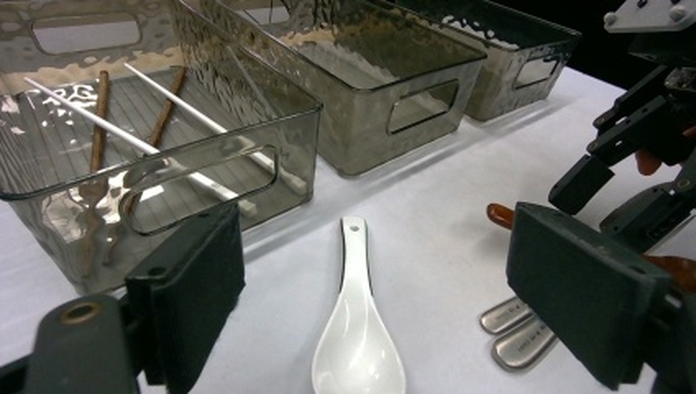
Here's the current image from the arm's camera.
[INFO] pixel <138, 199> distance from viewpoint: 239 mm
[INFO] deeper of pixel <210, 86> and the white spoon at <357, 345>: pixel <210, 86>
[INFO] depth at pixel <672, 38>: 189 mm
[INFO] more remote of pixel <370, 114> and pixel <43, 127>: pixel <43, 127>
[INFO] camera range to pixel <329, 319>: 194 mm
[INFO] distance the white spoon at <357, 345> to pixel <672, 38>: 230 mm
